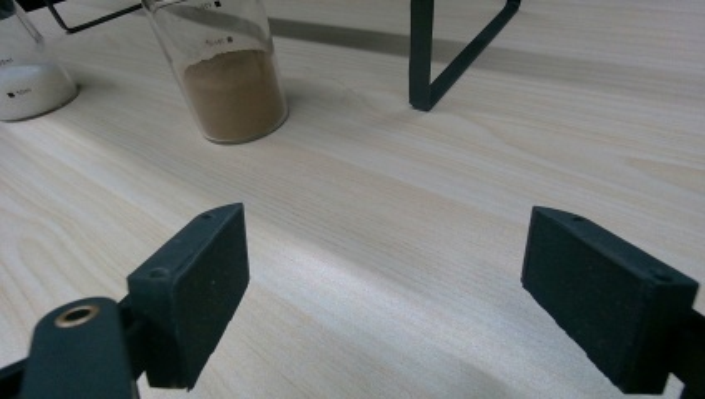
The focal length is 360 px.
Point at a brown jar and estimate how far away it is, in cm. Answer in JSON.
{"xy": [228, 75], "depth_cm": 19.0}
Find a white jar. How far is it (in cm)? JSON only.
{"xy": [29, 75], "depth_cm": 25.1}
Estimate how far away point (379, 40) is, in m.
0.300
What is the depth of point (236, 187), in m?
0.182
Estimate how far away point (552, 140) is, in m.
0.184
